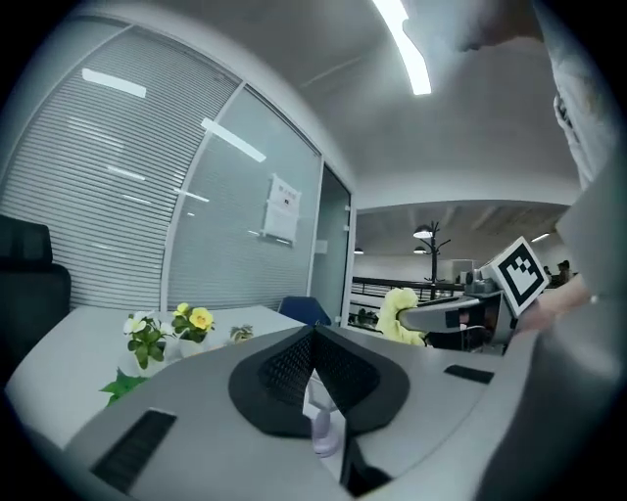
how about the point at (x=427, y=221), is it farther than 2 metres from the camera
Return a boolean.
true
Calculate the distance from the point at (x=363, y=235) to the point at (x=427, y=221). [meters] Just the number.
1.47
which one is more distant the point at (x=417, y=179) or the point at (x=299, y=129)
point at (x=417, y=179)
How much distance separates the camera from the point at (x=359, y=204)? [meters] Just the number.
2.40
Say which is nearer to the lens: the point at (x=406, y=154) or the point at (x=363, y=235).
point at (x=406, y=154)
In this picture, how far from the camera is the point at (x=345, y=183)? [meters] Just the number.
2.12
